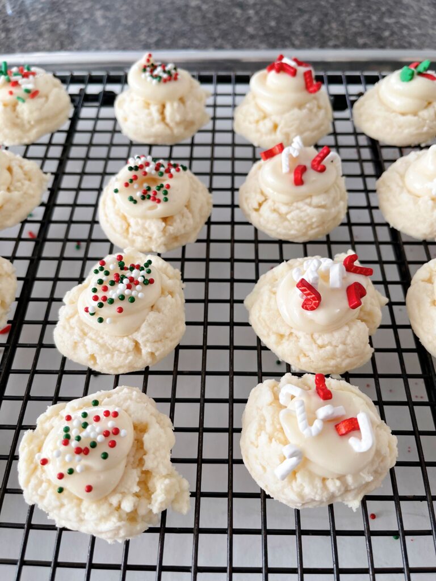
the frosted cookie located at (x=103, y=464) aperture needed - 5.3 centimetres
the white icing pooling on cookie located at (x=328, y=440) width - 3.1 centimetres
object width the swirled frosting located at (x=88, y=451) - 3.2 centimetres
